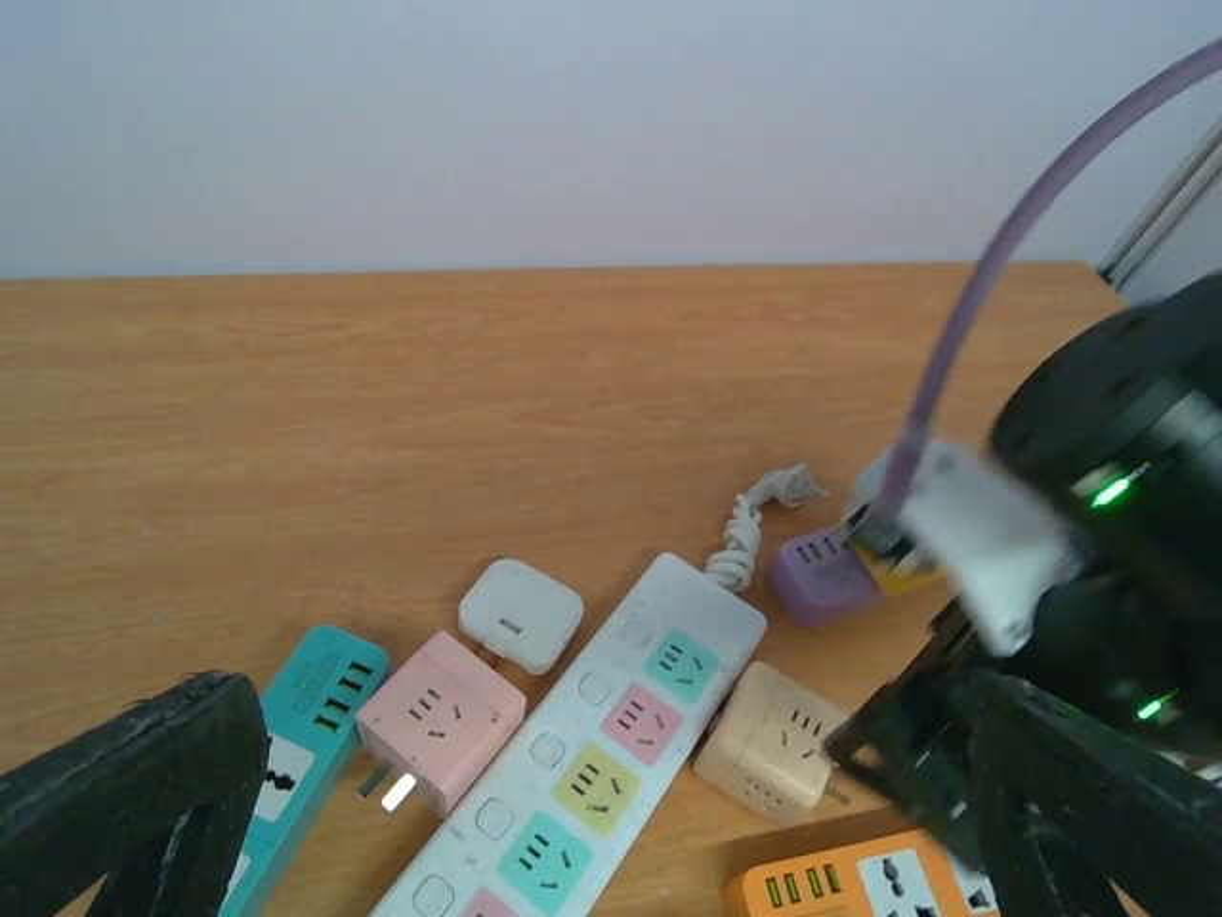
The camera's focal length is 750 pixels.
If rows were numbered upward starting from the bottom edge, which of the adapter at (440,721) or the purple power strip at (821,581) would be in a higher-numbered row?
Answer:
The purple power strip
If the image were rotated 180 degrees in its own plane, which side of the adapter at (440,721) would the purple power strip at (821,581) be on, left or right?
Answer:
Left
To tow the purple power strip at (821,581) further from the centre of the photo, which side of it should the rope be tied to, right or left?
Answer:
Right
